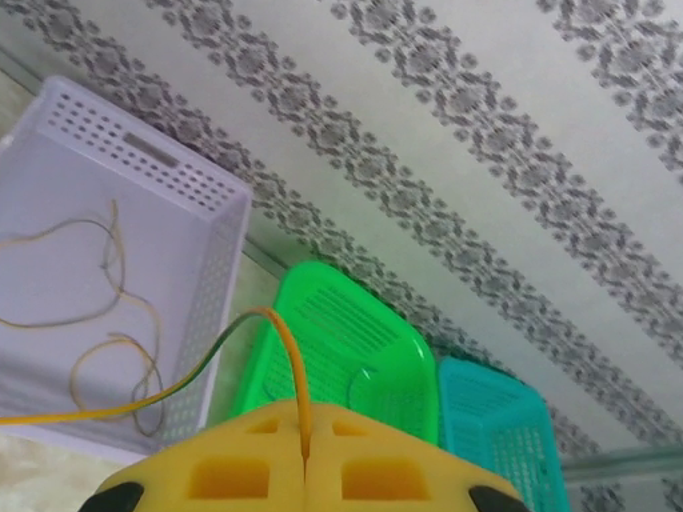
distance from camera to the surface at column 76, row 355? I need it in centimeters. The surface at column 76, row 355 sits 49.7 cm from the camera.
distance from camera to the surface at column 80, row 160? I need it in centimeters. The surface at column 80, row 160 sits 57.8 cm from the camera.
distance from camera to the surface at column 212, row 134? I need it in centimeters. The surface at column 212, row 134 sits 62.0 cm from the camera.
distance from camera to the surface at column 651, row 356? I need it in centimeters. The surface at column 651, row 356 sits 74.6 cm from the camera.
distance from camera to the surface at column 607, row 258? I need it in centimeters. The surface at column 607, row 258 sits 63.7 cm from the camera.
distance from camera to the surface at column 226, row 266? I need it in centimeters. The surface at column 226, row 266 sits 58.8 cm from the camera.
